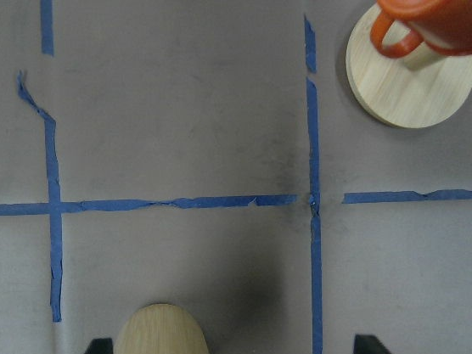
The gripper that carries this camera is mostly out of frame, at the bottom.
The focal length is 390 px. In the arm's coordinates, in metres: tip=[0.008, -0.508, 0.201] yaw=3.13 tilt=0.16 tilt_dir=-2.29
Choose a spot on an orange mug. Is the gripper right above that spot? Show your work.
Orange mug: at (441, 23)
Spot straight below the gripper: (194, 273)
Offset right in the picture ≈ 0.138 m
Offset up in the picture ≈ 0.164 m
Picture right, in the arm's axes = (cos(yaw), sin(yaw)) = (cos(3.13), sin(3.13)) = (-1.000, 0.012)
Picture up, in the arm's axes = (-sin(yaw), cos(yaw)) = (-0.012, -1.000)
Move = offset right × picture right + offset up × picture up = 0.138 × (-1.000, 0.012) + 0.164 × (-0.012, -1.000) = (-0.140, -0.162) m
Target = tip + move = (0.008, -0.508) + (-0.140, -0.162) = (-0.132, -0.670) m
Length of the move = √((-0.140)² + (-0.162)²) = 0.214 m
Lined up (within 0.02 m)? 0.214 ≥ 0.02, so no
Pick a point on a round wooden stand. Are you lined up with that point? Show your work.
Round wooden stand: at (414, 91)
Spot straight below the gripper: (194, 273)
Offset right in the picture ≈ 0.206 m
Offset up in the picture ≈ 0.163 m
Picture right, in the arm's axes = (cos(yaw), sin(yaw)) = (cos(3.13), sin(3.13)) = (-1.000, 0.012)
Picture up, in the arm's axes = (-sin(yaw), cos(yaw)) = (-0.012, -1.000)
Move = offset right × picture right + offset up × picture up = 0.206 × (-1.000, 0.012) + 0.163 × (-0.012, -1.000) = (-0.208, -0.161) m
Target = tip + move = (0.008, -0.508) + (-0.208, -0.161) = (-0.200, -0.669) m
Length of the move = √((-0.208)² + (-0.161)²) = 0.263 m
Lined up (within 0.02 m)? 0.263 ≥ 0.02, so no
